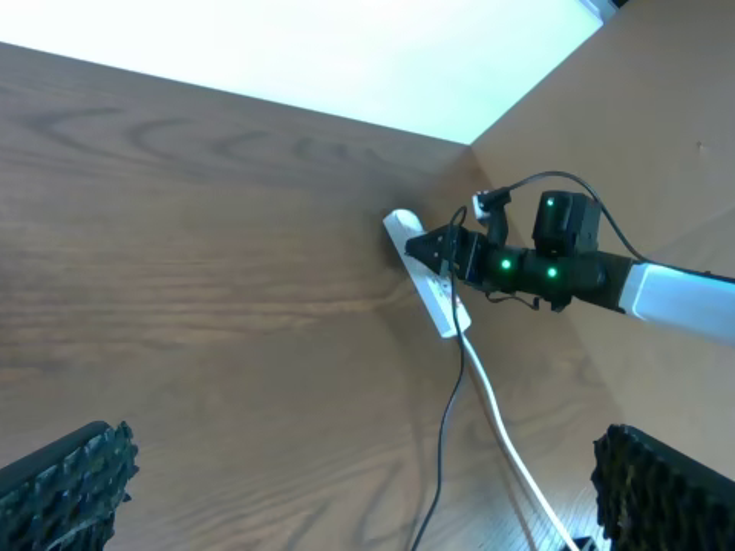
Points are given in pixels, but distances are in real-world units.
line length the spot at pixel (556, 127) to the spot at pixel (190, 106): 723 mm.
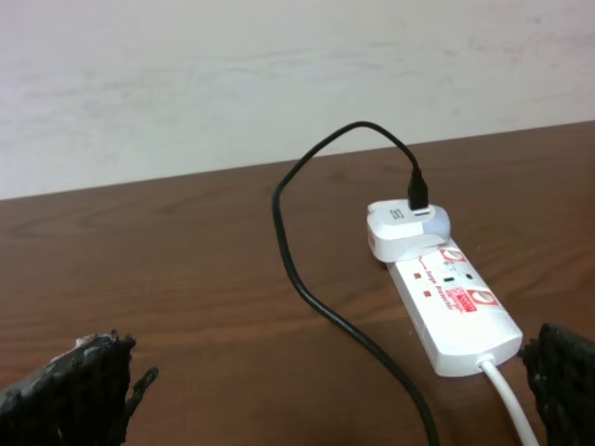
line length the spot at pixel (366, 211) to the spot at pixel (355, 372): 222 mm.
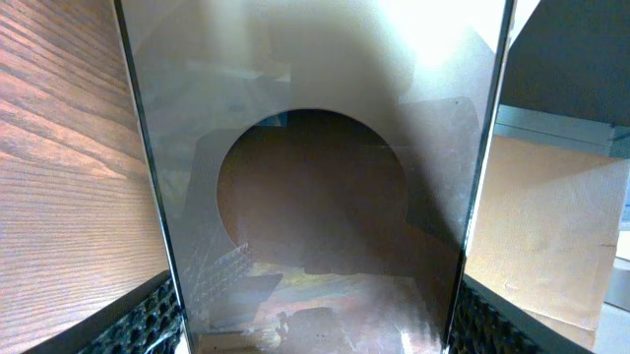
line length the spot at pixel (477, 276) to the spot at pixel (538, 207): 226 mm.
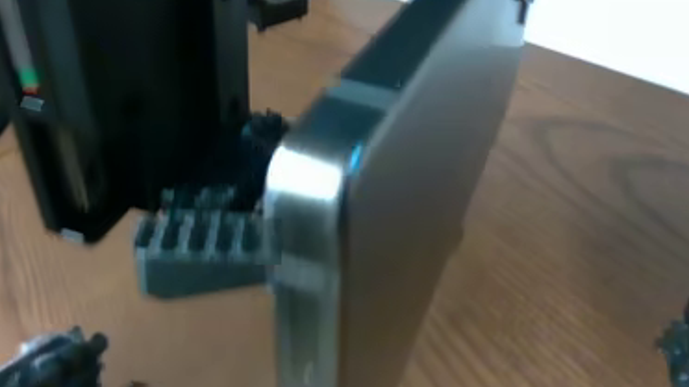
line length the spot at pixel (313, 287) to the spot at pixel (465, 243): 397 mm.
